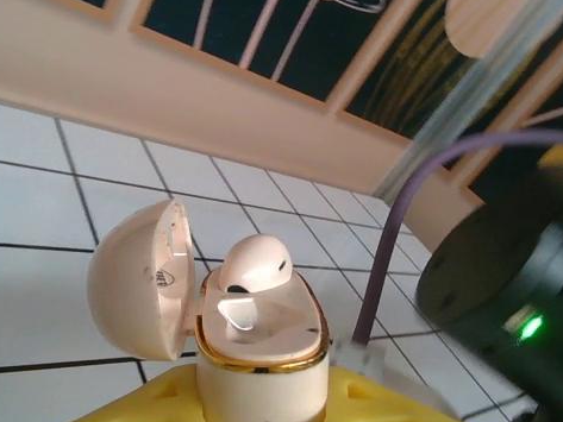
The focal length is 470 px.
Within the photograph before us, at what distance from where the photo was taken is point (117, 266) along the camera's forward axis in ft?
0.227

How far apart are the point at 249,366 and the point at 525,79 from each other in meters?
0.881

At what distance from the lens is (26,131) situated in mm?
432

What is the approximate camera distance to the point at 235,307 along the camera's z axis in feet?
0.266

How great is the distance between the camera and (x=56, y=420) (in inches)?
9.45

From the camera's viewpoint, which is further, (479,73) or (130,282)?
(479,73)

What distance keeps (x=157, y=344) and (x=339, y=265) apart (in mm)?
517

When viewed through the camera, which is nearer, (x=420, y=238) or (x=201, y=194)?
(x=201, y=194)

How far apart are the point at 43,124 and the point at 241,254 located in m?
0.444

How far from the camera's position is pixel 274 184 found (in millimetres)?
661

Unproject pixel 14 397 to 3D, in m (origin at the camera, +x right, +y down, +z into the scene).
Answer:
(-0.142, 0.099, 0.236)

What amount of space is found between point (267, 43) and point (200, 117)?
12.7 centimetres

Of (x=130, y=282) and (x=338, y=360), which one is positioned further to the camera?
(x=338, y=360)

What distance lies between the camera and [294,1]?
0.583 metres

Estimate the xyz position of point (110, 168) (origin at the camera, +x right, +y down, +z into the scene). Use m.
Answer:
(-0.172, -0.043, 0.463)

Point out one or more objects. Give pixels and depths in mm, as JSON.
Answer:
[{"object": "charging case", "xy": [262, 384], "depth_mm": 66}]

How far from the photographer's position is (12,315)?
0.273 metres

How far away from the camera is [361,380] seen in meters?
0.082
